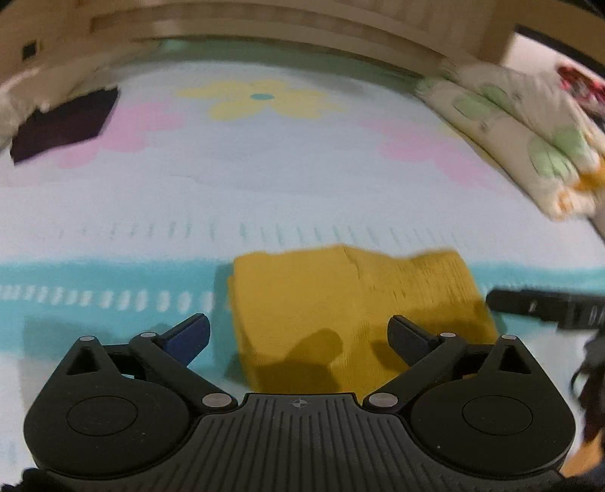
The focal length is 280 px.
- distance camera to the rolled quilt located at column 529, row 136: 17.1 inches
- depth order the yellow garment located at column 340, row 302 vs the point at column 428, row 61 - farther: the point at column 428, row 61
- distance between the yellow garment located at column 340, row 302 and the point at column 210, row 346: 3.7 inches
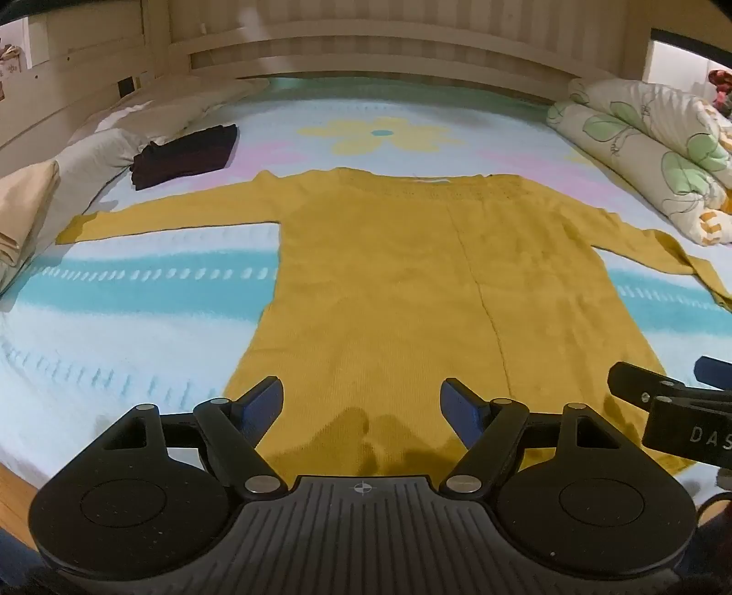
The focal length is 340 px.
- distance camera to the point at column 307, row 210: 14.5 inches
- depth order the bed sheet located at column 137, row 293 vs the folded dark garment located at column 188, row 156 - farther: the folded dark garment
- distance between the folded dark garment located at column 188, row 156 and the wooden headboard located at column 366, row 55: 28.2 inches
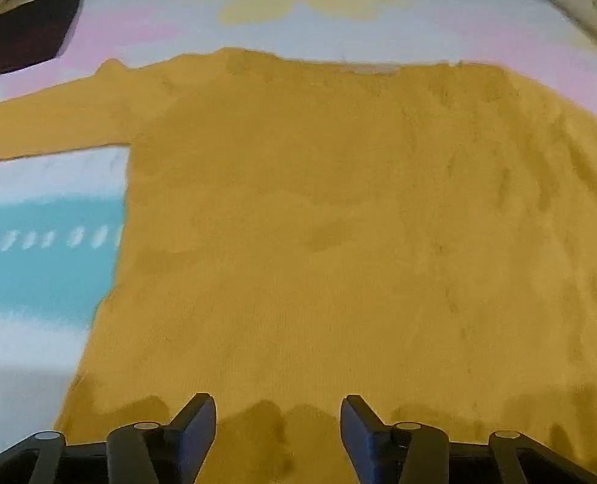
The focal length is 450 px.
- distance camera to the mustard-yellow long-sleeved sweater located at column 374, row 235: 9.5 inches
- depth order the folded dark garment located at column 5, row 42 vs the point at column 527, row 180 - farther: the folded dark garment located at column 5, row 42
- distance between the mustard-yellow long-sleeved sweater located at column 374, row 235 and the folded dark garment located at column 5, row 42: 17.0 inches
